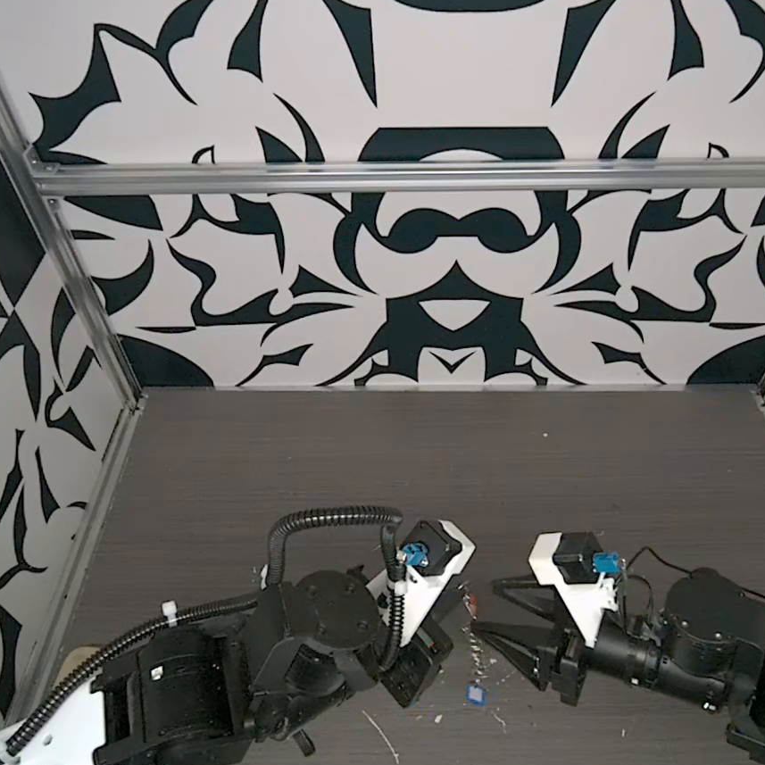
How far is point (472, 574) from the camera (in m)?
0.500
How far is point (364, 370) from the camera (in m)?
1.255
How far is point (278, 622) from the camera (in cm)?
38.8
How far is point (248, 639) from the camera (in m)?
0.415
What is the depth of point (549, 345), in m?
1.216
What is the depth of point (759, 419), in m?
1.218
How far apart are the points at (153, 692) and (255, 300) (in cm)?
84.1
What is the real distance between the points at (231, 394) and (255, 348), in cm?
10.8
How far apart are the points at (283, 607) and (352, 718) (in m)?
0.523
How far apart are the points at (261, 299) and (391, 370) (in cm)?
25.9
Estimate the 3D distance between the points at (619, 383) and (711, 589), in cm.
84.9
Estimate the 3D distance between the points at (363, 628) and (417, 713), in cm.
51.1
